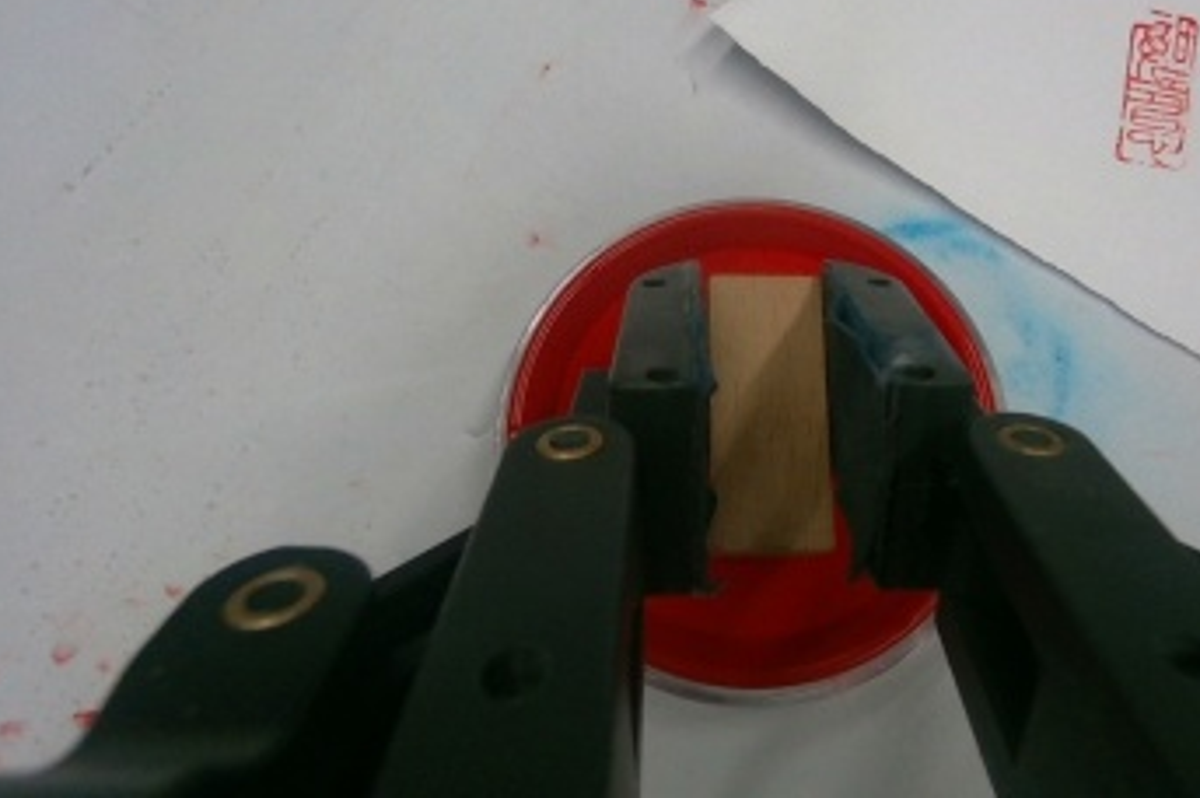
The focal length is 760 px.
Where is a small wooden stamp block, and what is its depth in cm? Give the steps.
Location: (767, 418)
Edges: (769, 277), (773, 554)
Apparent span = √((773 - 769)² + (554 - 277)²) = 277 px
True span ≈ 3.6 cm
Depth = focal length × true span / apparent span = 760 × 3.6 / 277 = 9.9 cm
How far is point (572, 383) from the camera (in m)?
0.120
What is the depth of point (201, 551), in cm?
12.6
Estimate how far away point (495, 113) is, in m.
0.146
